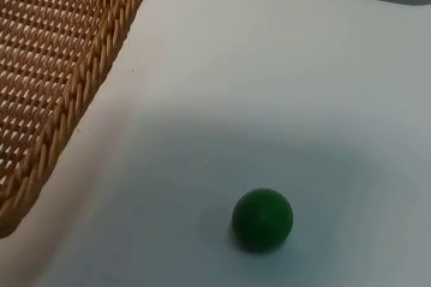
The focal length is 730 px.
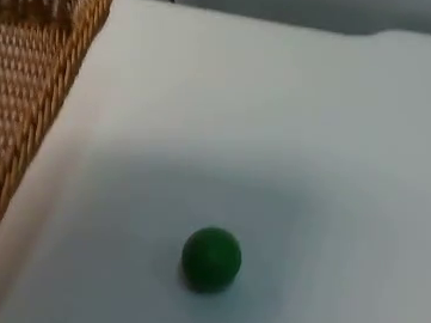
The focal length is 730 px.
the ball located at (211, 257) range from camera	52.1 centimeters
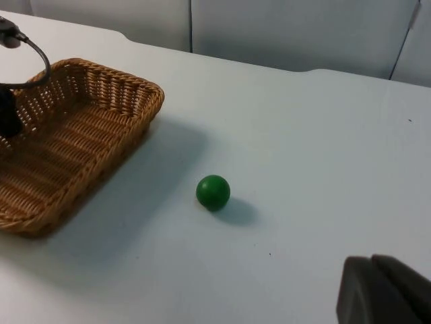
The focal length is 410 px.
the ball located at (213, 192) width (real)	4.4 centimeters
